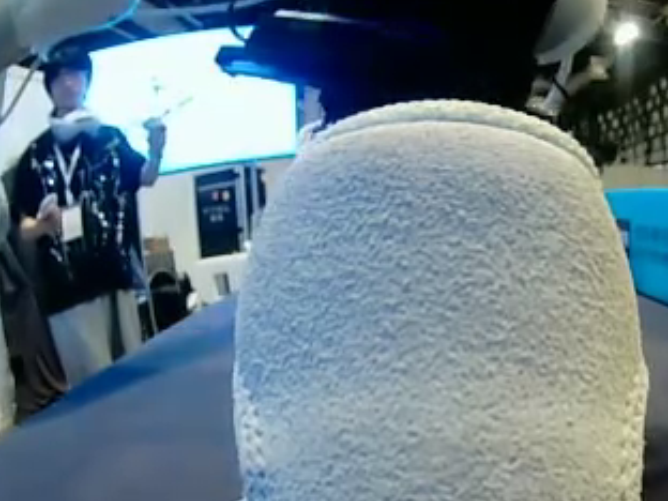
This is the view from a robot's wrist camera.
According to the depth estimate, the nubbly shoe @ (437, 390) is 54 millimeters from the camera.
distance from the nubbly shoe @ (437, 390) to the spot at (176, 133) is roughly 2018 millimeters
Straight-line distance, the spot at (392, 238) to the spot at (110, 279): 1509 millimeters.
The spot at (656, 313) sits 384 millimeters from the camera.
